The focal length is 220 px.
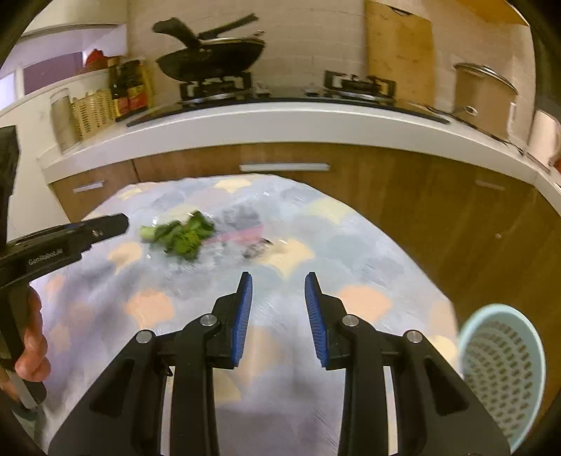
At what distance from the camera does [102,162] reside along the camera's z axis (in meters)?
0.32

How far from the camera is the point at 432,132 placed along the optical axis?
0.27 m

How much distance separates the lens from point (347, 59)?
620 mm

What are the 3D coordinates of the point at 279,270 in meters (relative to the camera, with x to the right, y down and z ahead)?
(0.000, 0.040, 0.204)

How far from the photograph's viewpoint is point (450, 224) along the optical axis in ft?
1.35

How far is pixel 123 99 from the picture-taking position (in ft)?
1.75

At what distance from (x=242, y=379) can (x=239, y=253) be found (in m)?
0.13

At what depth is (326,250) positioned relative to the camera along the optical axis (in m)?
0.22

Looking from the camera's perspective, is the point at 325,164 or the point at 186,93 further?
the point at 186,93

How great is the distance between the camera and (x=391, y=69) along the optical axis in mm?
577

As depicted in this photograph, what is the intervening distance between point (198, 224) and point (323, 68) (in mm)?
795

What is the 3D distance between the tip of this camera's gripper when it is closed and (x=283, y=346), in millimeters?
59

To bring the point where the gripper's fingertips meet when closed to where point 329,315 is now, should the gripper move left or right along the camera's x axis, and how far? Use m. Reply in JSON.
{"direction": "right", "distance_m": 0.019}

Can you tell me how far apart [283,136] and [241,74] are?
1.182ft

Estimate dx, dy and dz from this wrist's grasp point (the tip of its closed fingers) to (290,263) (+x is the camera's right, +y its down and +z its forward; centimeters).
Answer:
(1.0, -0.2, 8.2)

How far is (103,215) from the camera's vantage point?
0.27m

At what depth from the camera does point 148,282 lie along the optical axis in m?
0.19

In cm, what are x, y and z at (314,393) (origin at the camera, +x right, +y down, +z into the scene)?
(2.5, 11.8, 12.1)

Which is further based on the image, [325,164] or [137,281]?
[325,164]

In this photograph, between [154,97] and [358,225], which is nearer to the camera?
[358,225]

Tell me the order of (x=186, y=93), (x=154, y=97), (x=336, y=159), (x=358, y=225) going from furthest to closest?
1. (x=154, y=97)
2. (x=186, y=93)
3. (x=336, y=159)
4. (x=358, y=225)

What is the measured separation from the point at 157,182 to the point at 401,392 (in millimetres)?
454

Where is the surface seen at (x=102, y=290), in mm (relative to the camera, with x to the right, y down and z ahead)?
(-202, 71, 177)

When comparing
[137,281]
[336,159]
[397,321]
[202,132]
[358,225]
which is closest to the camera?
[397,321]

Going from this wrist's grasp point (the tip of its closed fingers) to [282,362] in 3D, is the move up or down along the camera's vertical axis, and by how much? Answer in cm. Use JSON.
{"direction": "down", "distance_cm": 6.4}

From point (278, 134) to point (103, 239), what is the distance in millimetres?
268
